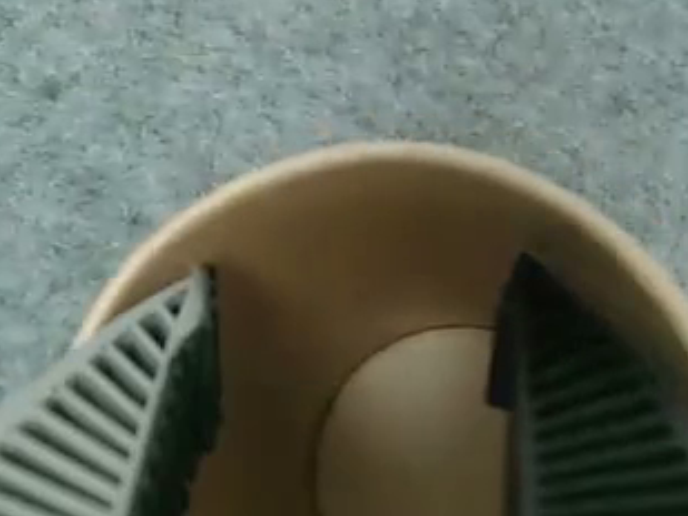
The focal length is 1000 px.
how far away is the spot at pixel column 121, row 414 from the camera in this shot
(in mm) 107 millimetres
Which sits further from the lens, the spot at pixel column 281, row 5 or the spot at pixel column 559, row 330? the spot at pixel column 281, row 5
In this image, is the spot at pixel column 143, row 417 over 60 millimetres away from the camera? Write 1 for yes and 0 for no. 1
If I'm looking through this camera, how far away is the spot at pixel column 50, row 452 (mm)? 100 millimetres
